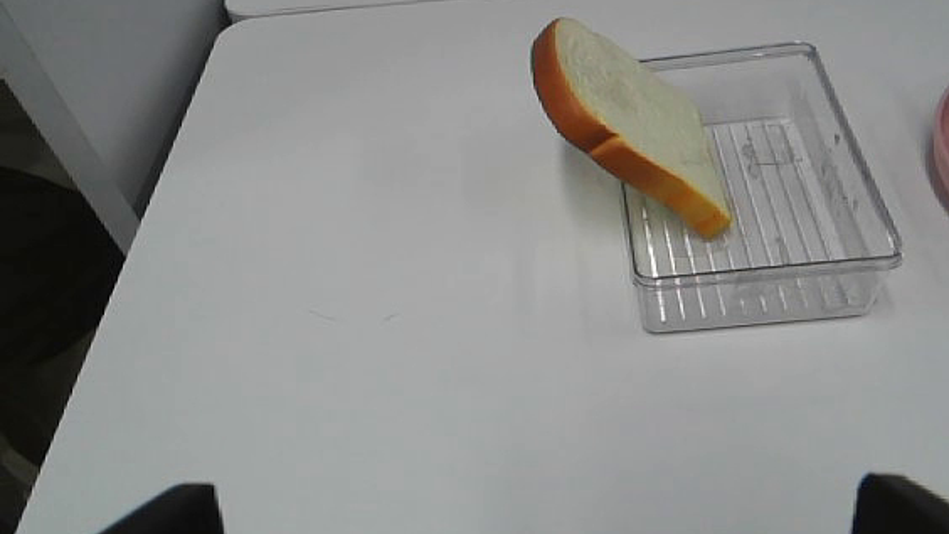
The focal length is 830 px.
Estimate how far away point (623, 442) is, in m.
0.406
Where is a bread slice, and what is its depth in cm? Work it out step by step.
Pixel: (608, 103)
Edge pixels: (532, 49), (724, 189)
Size in the image = sqrt((724 - 532)^2 + (189 - 49)^2) = 238 px
Real size: about 13.8 cm
Distance from the camera = focal length * real size / size in the image = 830 * 13.8 / 238 = 48.1 cm
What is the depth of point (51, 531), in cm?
40.1
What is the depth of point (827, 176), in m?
0.501
